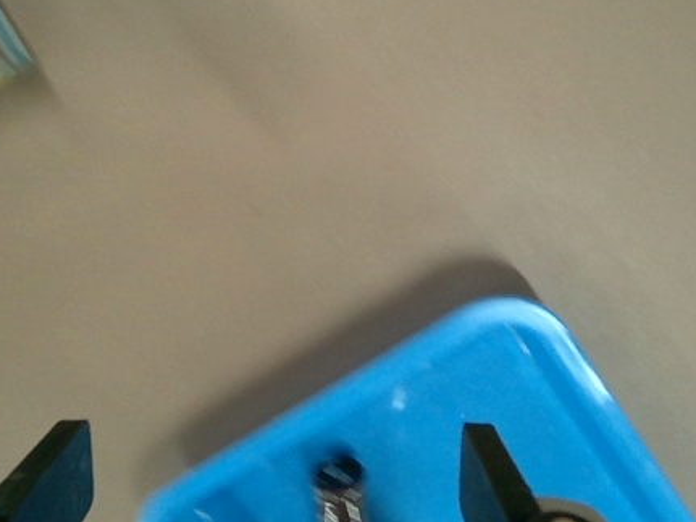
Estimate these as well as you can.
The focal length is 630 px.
The dark cylindrical capacitor @ (336, 479) sideways from the fingers: how far in inches? Answer in a sentence. -> It's 0.9 inches to the right.
How far ahead, along the approach direction, is the dark cylindrical capacitor @ (336, 479) from the gripper fingers in inches? Tell me briefly. -> Looks like 6.7 inches.
